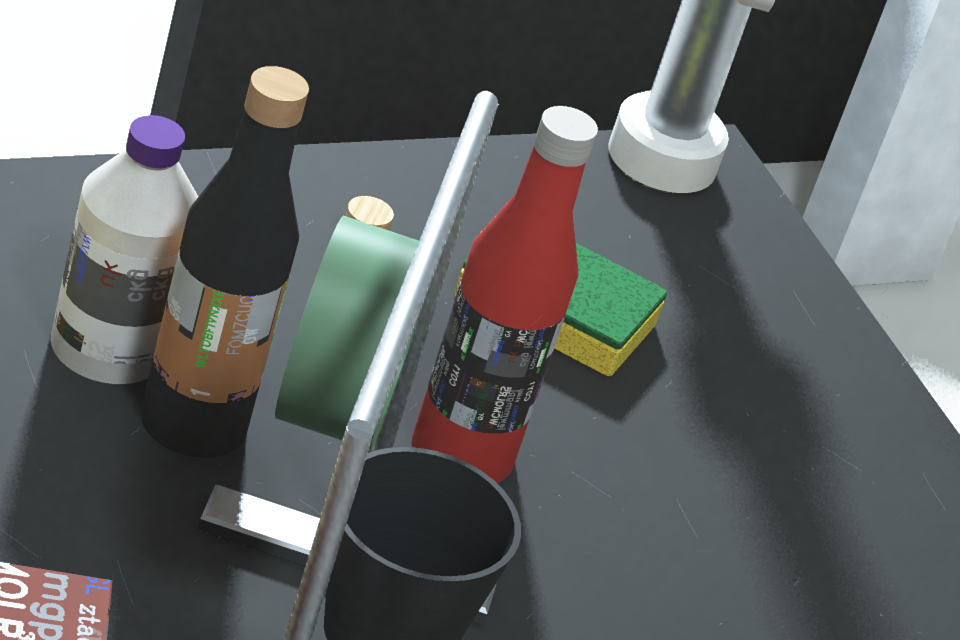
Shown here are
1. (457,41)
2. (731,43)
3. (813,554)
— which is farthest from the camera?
(457,41)

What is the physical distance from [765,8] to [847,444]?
28.3 cm

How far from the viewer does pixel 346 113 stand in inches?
116.53

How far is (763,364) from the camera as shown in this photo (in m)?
1.91

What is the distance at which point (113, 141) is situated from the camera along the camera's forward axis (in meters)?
2.99

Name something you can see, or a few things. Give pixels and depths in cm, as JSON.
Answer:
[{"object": "cup", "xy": [421, 535], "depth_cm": 143.3}]

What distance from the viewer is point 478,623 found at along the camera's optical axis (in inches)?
65.66

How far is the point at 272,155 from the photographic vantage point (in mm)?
1609

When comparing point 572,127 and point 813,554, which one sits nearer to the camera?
point 572,127

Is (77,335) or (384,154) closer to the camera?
(77,335)

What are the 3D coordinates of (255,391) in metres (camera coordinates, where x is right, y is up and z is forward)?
(-0.122, -0.039, 1.709)

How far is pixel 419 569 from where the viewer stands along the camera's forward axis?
4.725ft

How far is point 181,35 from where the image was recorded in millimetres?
2855

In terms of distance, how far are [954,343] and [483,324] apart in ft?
4.80

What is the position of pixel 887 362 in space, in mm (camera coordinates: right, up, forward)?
(252, -26, 1943)

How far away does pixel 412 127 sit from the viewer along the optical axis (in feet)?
9.86

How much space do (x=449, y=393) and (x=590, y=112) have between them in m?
1.39

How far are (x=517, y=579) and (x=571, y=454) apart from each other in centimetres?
11.8
